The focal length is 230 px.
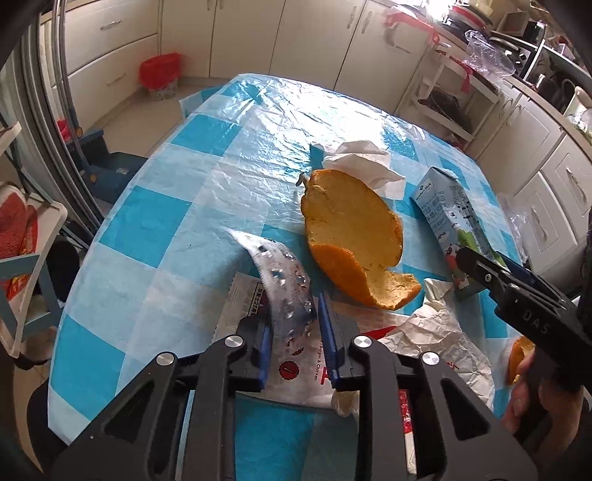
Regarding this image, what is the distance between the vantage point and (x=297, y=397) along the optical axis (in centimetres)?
10.1

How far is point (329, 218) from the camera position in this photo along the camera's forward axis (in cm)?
15.4

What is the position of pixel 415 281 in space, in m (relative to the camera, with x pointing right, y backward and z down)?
(0.075, -0.126, 0.025)

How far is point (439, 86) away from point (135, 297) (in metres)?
1.327

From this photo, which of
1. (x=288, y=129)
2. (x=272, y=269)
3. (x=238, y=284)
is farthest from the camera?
(x=288, y=129)

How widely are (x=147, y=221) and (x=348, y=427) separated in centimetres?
18.4

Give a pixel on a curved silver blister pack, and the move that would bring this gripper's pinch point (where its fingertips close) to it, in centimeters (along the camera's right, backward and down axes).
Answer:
(284, 292), offset (-0.4, 2.8, -1.1)

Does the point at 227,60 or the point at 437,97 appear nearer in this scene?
the point at 437,97

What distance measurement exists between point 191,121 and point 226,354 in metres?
0.225

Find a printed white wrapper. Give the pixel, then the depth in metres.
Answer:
[296, 366], 0.110 metres

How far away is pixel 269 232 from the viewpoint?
15.4 centimetres

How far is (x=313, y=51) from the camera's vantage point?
85.4cm

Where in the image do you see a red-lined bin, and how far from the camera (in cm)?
(160, 76), 80.8 cm

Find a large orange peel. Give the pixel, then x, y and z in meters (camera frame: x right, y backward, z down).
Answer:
(351, 236), at (0.038, -0.149, -0.003)

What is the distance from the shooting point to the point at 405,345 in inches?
4.27

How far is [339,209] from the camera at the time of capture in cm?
15.3

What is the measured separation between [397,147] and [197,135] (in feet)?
0.808

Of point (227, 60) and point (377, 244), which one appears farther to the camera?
point (227, 60)

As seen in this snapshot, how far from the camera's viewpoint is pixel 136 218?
0.133m

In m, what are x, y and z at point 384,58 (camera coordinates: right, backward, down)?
(0.447, -0.795, -0.904)

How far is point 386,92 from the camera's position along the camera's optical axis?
3.130 feet
